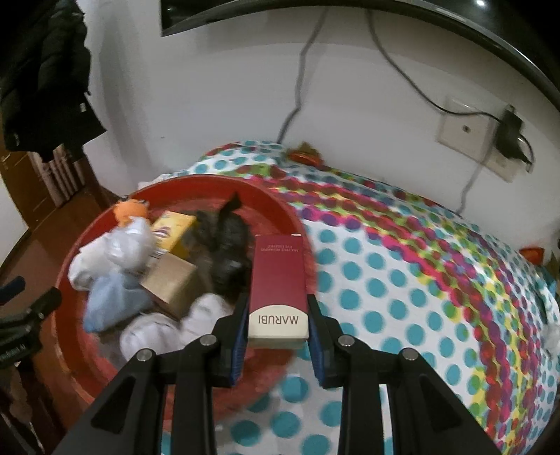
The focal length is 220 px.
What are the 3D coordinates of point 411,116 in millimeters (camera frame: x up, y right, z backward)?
(199, 215, -249)

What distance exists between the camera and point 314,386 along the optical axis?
0.486 ft

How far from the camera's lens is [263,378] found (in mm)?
124

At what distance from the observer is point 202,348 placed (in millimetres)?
68

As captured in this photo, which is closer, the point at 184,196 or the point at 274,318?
the point at 274,318

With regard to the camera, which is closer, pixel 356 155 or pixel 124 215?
pixel 124 215

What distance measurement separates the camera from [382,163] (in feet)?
1.095

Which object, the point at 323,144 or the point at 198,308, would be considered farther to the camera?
the point at 323,144

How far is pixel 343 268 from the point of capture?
230 millimetres

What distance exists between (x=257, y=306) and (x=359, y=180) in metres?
0.335

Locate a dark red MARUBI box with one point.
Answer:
(278,277)

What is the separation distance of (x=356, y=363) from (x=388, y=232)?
250 mm

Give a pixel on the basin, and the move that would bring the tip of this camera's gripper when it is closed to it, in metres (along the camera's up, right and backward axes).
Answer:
(196, 181), offset (0.128, -0.123, -0.176)

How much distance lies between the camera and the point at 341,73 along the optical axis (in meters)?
0.259

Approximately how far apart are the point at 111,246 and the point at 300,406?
0.215m

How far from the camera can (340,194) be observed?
32.0 centimetres

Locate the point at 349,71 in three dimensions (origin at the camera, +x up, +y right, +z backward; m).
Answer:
(0.274, 0.118, -0.250)

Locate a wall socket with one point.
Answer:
(466, 129)

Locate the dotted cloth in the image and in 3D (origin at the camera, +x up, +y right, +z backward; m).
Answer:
(403,280), at (-0.045, 0.147, -0.216)

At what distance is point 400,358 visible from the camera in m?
0.060

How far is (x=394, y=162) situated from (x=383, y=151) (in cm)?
2.8
